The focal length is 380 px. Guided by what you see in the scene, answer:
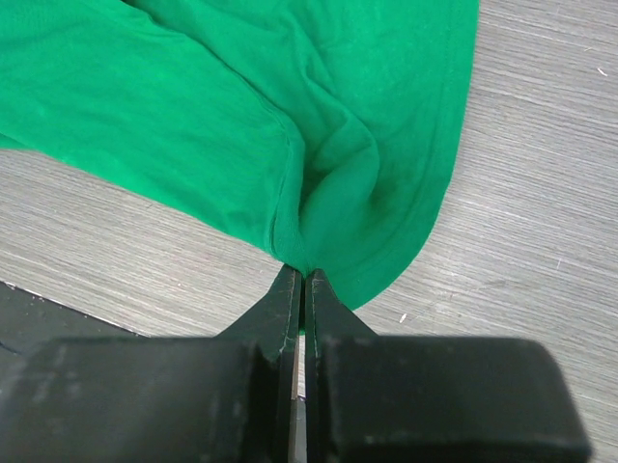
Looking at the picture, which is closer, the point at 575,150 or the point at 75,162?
the point at 575,150

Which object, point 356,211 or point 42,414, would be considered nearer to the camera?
point 42,414

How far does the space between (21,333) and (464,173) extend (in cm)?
42.3

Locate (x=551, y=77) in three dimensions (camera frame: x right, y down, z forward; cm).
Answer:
(17.8, -11.3, 27.5)

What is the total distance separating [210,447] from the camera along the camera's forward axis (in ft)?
0.098

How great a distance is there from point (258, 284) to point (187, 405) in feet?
0.965

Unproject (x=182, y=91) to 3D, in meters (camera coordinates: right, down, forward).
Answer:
(-0.105, -0.114, 0.306)

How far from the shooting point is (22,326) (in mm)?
355

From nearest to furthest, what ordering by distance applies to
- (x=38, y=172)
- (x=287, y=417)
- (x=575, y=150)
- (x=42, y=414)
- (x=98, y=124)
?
(x=42, y=414) → (x=287, y=417) → (x=575, y=150) → (x=98, y=124) → (x=38, y=172)

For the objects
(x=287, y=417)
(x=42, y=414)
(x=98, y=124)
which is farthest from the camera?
(x=98, y=124)

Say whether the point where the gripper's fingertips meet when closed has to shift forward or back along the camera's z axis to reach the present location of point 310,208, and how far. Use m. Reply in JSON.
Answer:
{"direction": "forward", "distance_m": 0.122}

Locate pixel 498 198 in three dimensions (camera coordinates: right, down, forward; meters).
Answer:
(0.144, -0.025, 0.289)

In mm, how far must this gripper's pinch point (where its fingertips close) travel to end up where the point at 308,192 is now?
151

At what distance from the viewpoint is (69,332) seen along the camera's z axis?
0.349 meters

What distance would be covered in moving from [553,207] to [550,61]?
10.8 cm

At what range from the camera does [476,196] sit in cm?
29.1

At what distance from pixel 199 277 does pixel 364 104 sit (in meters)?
0.198

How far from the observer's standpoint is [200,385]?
1.25 inches

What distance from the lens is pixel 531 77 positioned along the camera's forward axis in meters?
0.277

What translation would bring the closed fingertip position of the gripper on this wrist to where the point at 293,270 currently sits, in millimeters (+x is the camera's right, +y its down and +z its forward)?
(-3, -4, -15)

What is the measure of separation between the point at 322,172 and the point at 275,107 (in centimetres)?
6.2

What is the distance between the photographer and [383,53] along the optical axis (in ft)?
0.931

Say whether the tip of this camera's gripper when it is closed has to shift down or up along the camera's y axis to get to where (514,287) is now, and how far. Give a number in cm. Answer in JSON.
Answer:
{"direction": "down", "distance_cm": 2.7}

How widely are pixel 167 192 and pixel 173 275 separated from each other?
73 mm

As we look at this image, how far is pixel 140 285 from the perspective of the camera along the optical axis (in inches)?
13.22

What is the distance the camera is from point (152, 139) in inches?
12.25
